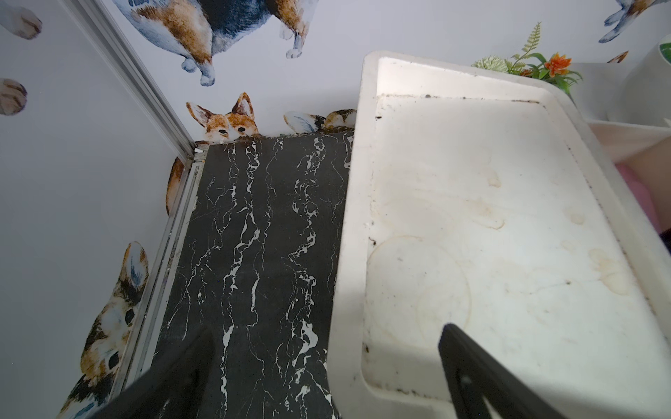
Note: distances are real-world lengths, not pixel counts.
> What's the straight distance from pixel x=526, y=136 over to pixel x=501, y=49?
398 millimeters
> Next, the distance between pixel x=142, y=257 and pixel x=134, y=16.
392 millimeters
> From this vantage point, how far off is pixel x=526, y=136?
203 millimeters
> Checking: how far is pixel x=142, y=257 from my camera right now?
448 millimeters
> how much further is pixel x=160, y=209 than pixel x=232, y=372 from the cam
169 millimeters
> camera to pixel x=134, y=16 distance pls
387 millimeters
